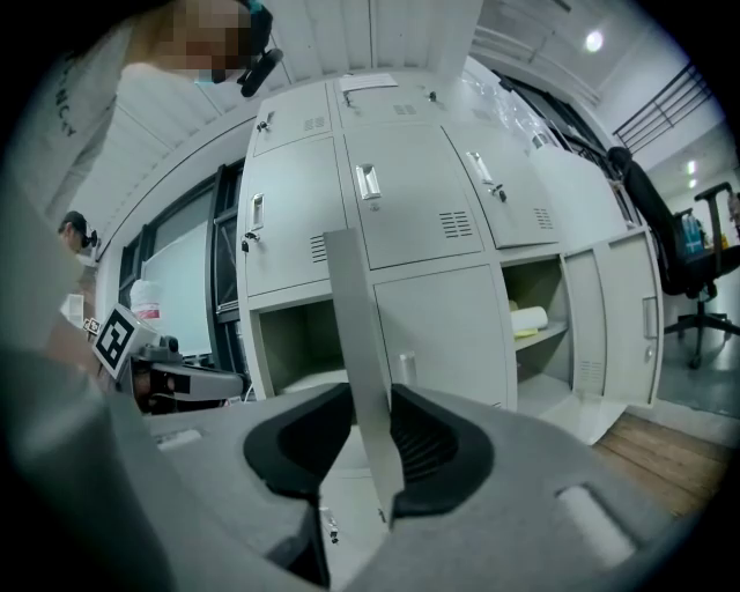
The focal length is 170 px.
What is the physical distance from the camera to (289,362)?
0.50m

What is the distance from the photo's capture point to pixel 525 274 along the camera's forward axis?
1.751ft

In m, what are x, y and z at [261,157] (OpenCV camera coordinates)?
(-0.335, -0.429, 0.400)

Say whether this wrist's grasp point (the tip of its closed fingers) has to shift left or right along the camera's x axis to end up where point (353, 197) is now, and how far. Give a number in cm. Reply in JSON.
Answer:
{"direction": "left", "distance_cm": 3.4}

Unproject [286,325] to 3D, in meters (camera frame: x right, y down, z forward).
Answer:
(-0.280, 0.092, 0.539)

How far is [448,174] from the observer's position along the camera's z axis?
1.205 ft

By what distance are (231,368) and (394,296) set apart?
150.7 cm

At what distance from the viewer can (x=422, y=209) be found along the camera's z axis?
0.36 meters

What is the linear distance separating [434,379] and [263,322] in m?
0.42

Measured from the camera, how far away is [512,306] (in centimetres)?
53.7

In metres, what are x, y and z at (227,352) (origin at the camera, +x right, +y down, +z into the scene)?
(-1.141, 0.433, 1.124)

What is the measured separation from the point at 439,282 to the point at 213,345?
1.56 metres

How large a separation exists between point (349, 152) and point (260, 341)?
534 millimetres

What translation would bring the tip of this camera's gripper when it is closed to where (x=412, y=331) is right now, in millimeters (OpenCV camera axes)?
(89, 14, 233)

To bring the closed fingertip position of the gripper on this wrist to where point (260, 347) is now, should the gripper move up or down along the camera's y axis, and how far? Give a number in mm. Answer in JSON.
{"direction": "down", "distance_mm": 66}

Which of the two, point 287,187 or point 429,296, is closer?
point 429,296

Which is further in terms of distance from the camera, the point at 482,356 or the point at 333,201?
the point at 333,201

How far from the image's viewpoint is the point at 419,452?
7.1 centimetres

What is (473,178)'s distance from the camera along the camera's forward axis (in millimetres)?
357

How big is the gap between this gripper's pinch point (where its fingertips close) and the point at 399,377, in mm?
260

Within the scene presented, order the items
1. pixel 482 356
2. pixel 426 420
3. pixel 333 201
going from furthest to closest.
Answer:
1. pixel 333 201
2. pixel 482 356
3. pixel 426 420

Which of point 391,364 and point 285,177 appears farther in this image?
point 285,177

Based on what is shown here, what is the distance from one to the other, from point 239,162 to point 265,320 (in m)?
2.02

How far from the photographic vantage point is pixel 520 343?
0.38 metres

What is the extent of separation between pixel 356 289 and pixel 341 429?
0.287ft

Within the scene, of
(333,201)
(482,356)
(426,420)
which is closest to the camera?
(426,420)

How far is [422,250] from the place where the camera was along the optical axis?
35.4 centimetres
